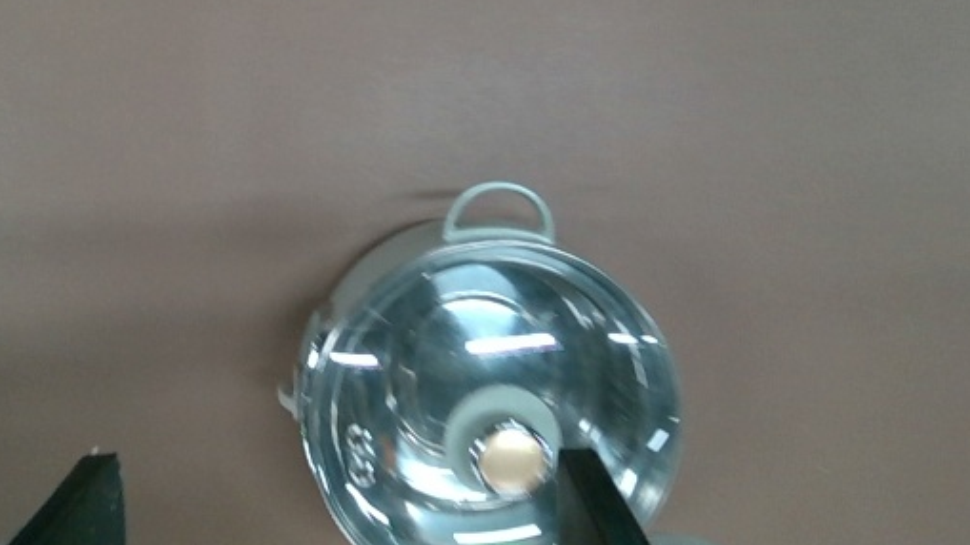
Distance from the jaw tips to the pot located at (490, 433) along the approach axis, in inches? That'd be 10.1 inches.
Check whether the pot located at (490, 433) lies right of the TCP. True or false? True.
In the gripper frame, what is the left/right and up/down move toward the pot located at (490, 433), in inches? Move the gripper 2.9 inches to the right and 4.3 inches down.
